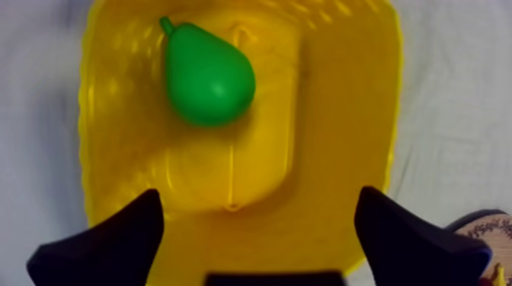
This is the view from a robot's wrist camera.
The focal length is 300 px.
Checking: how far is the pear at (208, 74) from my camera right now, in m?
About 0.187 m.

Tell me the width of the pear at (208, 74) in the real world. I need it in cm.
6.2 cm or so.

